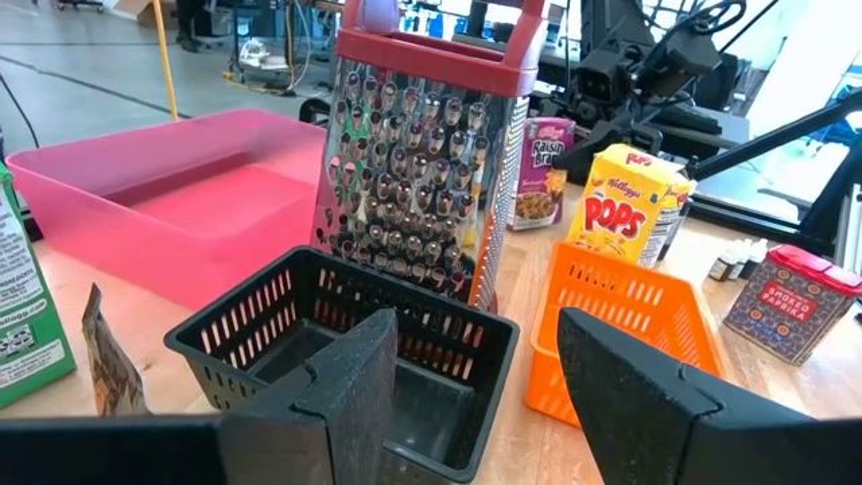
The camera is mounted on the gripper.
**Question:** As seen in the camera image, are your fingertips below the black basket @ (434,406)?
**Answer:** No.

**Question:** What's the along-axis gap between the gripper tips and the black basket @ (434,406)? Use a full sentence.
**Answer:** The black basket @ (434,406) lies ahead of the gripper tips, along the gripper axis, by 4.8 in.

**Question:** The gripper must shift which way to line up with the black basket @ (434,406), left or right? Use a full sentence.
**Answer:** In this image, the black basket @ (434,406) sits on the gripper's left.

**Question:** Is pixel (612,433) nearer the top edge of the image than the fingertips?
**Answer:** No.

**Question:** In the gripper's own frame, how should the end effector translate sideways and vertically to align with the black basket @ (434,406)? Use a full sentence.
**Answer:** Aligning the claw with the black basket @ (434,406) in the end effector's frame takes 0.4 in to the left and 5.0 in down.

